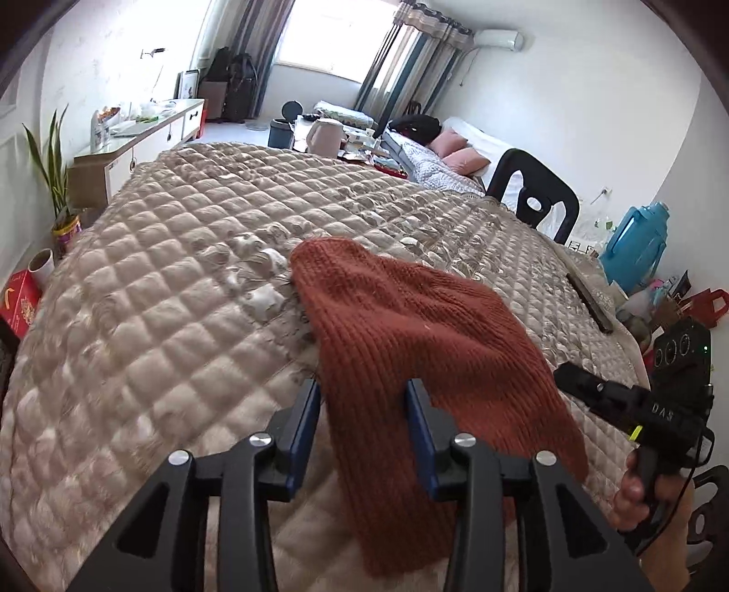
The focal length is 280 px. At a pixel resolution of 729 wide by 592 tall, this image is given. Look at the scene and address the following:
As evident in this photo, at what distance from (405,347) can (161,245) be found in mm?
189

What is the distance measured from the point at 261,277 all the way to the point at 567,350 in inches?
14.02

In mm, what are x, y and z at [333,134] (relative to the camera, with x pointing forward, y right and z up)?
(997, -115, 748)

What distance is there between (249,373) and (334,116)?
321.0cm

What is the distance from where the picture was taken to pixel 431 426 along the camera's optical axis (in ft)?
0.281

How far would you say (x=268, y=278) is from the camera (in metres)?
0.190

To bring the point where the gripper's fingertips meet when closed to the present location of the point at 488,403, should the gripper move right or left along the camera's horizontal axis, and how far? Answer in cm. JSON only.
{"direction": "right", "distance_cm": 6.8}

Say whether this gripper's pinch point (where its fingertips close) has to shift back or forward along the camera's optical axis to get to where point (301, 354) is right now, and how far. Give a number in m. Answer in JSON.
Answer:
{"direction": "forward", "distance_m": 0.029}

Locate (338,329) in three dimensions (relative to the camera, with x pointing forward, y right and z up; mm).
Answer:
(129, -10, -7)

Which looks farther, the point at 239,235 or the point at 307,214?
the point at 307,214

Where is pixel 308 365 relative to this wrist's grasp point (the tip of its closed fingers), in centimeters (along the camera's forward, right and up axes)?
(2.6, -3.0, 0.5)

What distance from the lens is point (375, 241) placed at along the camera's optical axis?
27.0 centimetres

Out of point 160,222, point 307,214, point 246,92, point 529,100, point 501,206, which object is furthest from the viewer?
point 246,92

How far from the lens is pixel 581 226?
140.8 centimetres

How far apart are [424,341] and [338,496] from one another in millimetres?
88

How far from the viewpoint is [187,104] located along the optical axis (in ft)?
4.667

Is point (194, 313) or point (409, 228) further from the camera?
point (409, 228)

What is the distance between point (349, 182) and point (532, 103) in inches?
115.46

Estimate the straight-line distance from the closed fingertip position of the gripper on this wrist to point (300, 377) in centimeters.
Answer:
3.8

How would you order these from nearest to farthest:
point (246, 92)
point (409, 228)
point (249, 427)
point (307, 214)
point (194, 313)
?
point (249, 427) < point (194, 313) < point (307, 214) < point (409, 228) < point (246, 92)

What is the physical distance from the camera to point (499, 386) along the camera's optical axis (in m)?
0.141

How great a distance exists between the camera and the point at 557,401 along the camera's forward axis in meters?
0.137

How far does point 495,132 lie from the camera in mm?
2296

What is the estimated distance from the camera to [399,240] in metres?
0.290

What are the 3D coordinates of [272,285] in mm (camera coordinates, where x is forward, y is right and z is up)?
(187, -61, 19)

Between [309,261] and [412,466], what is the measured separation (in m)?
0.134

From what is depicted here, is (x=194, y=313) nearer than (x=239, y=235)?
Yes
